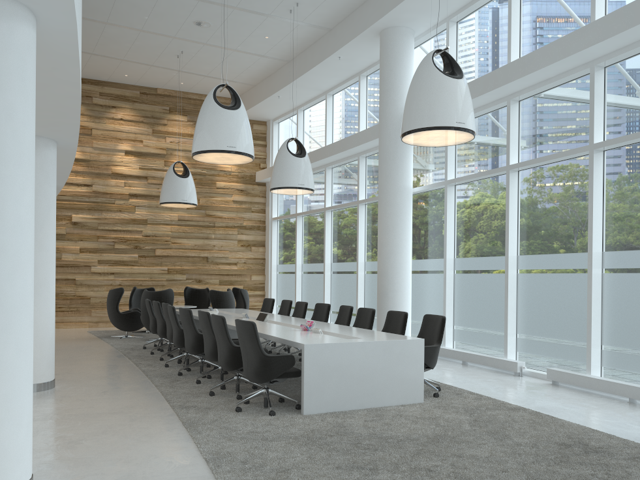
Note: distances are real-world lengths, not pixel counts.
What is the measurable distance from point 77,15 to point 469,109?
4.28 m

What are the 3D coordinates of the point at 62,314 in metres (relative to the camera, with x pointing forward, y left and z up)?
(15.23, 6.80, -1.96)

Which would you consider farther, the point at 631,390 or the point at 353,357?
the point at 631,390

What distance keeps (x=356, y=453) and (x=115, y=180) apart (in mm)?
13321

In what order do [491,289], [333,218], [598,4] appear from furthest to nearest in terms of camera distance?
[333,218] > [491,289] > [598,4]

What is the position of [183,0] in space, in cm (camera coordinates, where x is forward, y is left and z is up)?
(1144, 261, 457)

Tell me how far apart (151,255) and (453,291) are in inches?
364

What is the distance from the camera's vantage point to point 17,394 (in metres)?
3.53

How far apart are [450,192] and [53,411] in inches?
291

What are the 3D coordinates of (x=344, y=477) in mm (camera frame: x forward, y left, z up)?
(3991, -171, -1677)

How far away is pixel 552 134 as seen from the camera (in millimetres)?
8494

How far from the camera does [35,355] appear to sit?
6.92 metres

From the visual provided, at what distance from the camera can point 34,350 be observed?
6914mm

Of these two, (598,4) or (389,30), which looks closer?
(598,4)

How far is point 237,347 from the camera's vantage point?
6584 millimetres

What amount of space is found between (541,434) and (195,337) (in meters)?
4.70

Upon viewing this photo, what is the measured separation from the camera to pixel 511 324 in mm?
8923

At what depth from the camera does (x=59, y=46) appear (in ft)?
14.3

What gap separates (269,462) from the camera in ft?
14.1

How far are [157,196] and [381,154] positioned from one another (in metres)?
7.82

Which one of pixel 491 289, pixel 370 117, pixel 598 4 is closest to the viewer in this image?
pixel 598 4

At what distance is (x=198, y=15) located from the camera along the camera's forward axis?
12044 millimetres
